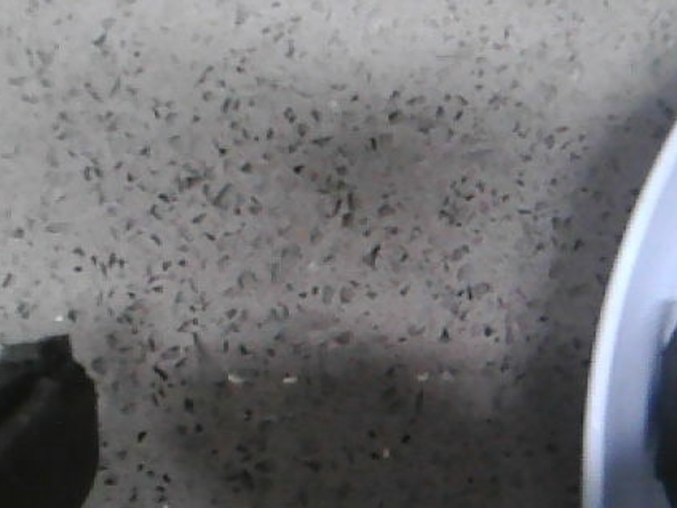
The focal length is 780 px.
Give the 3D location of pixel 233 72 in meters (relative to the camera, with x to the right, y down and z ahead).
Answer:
(-0.020, -0.035, 0.150)

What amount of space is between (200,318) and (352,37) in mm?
60

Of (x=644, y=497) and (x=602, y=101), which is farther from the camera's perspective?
(x=602, y=101)

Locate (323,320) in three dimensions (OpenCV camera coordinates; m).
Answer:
(-0.003, 0.012, 0.143)

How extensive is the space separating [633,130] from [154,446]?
105 mm

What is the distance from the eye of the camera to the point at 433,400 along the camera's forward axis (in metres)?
0.14

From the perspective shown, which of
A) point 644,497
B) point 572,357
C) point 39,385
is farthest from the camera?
point 572,357

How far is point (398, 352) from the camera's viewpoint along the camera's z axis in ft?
0.47

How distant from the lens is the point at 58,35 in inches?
6.01

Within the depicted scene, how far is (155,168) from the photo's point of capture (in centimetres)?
14.8

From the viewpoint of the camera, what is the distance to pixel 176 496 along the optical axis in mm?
140

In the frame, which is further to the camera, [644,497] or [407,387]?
[407,387]

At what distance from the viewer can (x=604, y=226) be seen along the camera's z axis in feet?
0.47

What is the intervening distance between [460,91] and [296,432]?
7.0 cm

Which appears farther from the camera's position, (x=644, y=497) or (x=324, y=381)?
(x=324, y=381)

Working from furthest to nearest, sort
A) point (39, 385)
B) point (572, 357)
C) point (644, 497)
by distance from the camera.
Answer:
point (572, 357) > point (644, 497) > point (39, 385)

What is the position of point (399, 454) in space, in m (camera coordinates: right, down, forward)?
(0.011, 0.035, 0.139)

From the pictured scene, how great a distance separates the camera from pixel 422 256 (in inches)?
5.68

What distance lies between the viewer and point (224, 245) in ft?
0.48

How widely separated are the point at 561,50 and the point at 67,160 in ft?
0.31

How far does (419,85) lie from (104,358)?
0.08m

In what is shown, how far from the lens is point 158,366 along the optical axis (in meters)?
0.14

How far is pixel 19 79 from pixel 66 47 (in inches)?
0.41
